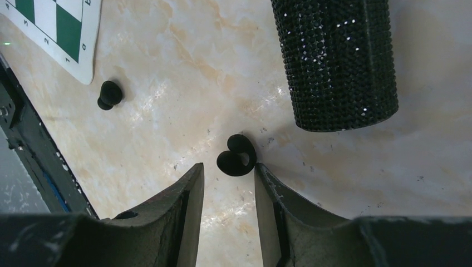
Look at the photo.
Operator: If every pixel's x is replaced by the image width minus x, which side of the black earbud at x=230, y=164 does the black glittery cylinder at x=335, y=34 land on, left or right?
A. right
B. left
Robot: B.
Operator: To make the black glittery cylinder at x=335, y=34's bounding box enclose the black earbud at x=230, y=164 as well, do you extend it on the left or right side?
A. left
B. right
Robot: A.
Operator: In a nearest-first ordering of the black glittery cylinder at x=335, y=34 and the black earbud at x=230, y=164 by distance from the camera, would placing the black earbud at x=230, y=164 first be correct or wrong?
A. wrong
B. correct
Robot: A.
